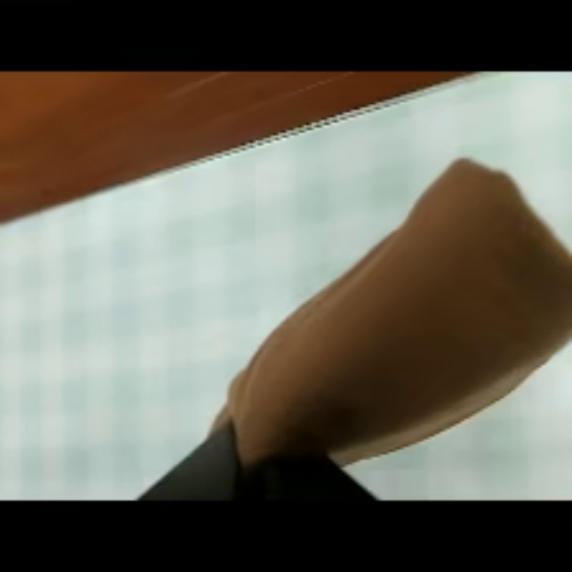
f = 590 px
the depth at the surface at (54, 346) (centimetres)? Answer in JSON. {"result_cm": 73.2}
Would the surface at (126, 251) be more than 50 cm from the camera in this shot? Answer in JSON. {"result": true}
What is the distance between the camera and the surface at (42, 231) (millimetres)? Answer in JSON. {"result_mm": 763}
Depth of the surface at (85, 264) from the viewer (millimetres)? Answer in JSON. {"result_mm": 718}
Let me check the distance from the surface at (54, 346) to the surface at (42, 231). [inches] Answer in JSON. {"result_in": 6.1}
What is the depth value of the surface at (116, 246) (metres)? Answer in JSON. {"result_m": 0.696}
